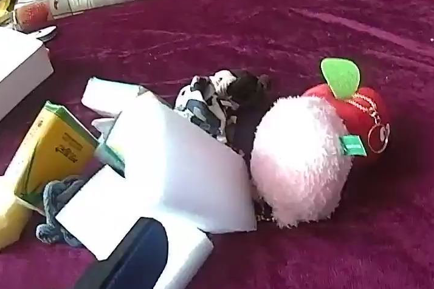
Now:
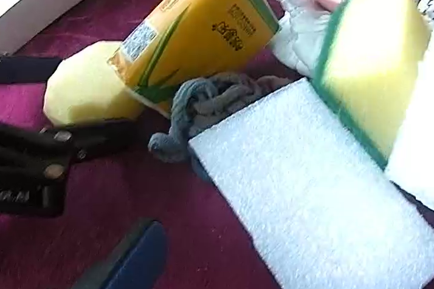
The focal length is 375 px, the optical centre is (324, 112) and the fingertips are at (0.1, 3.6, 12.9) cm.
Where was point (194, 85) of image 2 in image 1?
[52, 185]
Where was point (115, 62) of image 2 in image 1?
[5, 183]
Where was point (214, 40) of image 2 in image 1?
[59, 158]
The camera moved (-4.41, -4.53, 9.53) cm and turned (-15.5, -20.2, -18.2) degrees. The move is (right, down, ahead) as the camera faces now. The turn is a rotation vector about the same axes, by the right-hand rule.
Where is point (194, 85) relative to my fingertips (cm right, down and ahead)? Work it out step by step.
Match in image 1: (52, 185)
Lens distortion: large, but it has little effect on this depth
Corrected for the turn = (52, 185) rotated by (15.5, 20.2, 18.2) degrees = (223, 24)
Shift in y = 24 - 85 = -61 px
Pixels from centre = 24 - 112 = -88 px
Depth = (focal length · move down - pixels from centre · move ahead) / shift = (375 · (-4.53) - (-88) · 9.53) / (-61) = (-1698.75 - (-838.64)) / (-61) = -860.11 / (-61) = 14.1 cm
Right of the camera ≈ -5.1 cm
Down from the camera ≈ -1.1 cm
Offset = (right, down, depth) - fingertips = (-5.1, -1.1, 14.1) - (0.1, 3.6, 12.9) = (-5.2, -4.7, 1.2) cm
Between the fingers? no
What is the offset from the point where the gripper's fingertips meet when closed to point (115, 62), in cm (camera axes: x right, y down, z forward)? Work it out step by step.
Match in image 1: (5, 183)
Lens distortion: too large to triangulate
Depth ≈ 15.1 cm
Right of the camera ≈ -9.6 cm
Down from the camera ≈ -2.3 cm
Offset = (right, down, depth) - fingertips = (-9.6, -2.3, 15.1) - (0.1, 3.6, 12.9) = (-9.7, -5.9, 2.2) cm
Between the fingers? no
